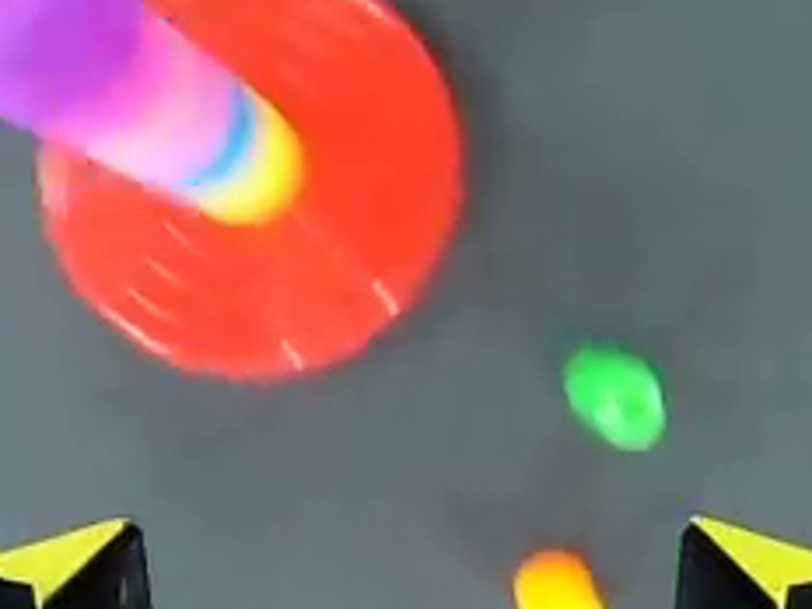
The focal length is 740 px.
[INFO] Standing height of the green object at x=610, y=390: 54 mm
